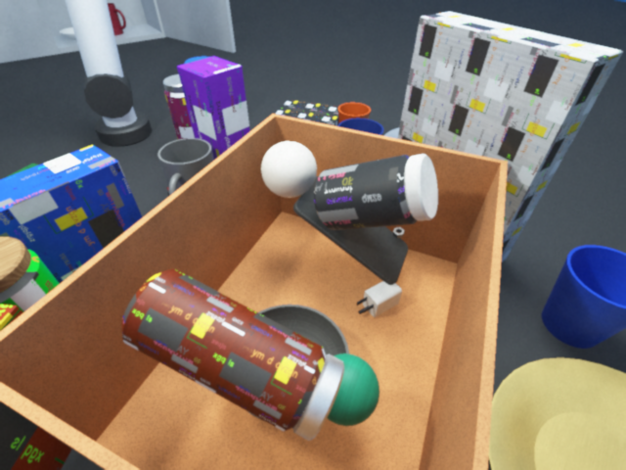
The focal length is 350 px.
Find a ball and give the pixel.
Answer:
(289, 169)

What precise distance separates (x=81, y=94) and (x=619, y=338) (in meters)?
1.26

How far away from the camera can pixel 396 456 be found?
0.32 metres

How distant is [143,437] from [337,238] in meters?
0.28

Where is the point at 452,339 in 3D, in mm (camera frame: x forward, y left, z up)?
(349, -140, -105)

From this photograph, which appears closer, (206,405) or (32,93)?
(206,405)

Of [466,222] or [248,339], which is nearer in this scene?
[248,339]

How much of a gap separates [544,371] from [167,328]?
376 millimetres

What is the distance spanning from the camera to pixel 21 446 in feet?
0.89

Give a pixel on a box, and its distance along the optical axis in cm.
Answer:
(502, 100), 37.4 cm

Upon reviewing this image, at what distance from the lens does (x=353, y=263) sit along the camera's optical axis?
0.50 metres

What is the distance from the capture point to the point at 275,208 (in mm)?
557

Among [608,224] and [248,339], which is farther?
[608,224]

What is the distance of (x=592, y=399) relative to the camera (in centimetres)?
35.6

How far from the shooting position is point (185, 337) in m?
0.23

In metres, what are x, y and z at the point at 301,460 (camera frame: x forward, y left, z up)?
(0.320, 0.010, -0.208)

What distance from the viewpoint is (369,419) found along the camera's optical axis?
0.35m

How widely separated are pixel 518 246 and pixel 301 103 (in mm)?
599

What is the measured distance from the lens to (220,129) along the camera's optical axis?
1.853ft

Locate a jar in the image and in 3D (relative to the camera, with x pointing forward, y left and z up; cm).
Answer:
(234,352), at (22.7, 5.2, -7.7)
